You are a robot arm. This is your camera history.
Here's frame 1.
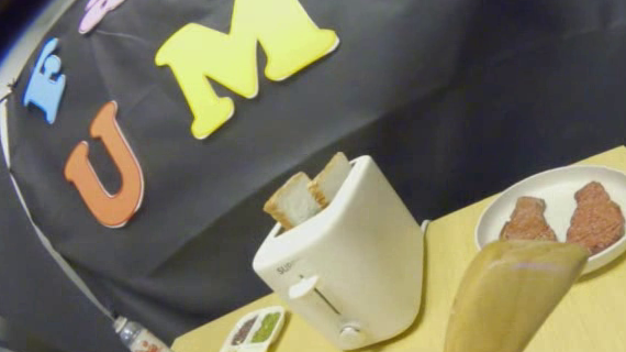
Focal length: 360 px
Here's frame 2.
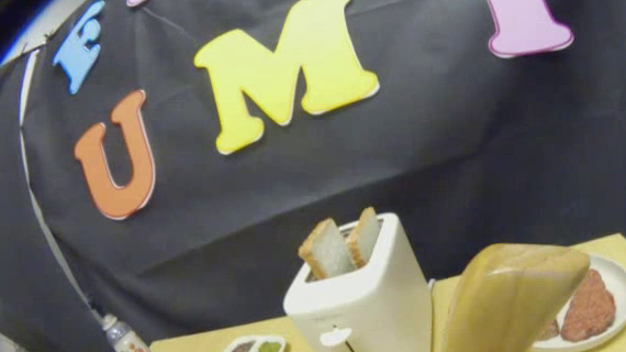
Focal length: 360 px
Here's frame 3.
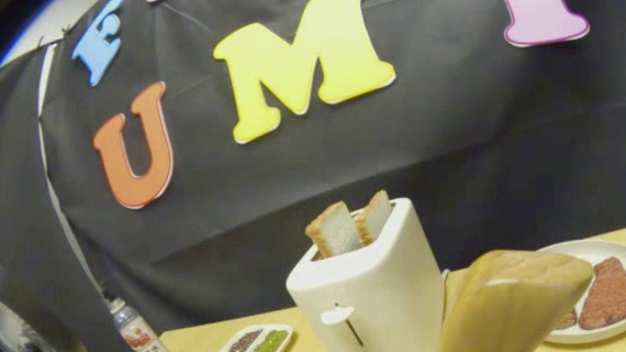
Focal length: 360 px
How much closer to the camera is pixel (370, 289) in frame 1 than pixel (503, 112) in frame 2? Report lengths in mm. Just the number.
247
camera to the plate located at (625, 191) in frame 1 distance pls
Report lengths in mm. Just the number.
268
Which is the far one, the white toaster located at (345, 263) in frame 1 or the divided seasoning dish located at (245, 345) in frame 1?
divided seasoning dish
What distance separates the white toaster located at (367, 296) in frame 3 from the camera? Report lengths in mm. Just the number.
305
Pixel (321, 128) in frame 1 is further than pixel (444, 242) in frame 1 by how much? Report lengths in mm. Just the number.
211
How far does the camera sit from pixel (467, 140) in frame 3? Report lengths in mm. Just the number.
581
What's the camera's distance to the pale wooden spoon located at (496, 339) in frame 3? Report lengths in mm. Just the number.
67
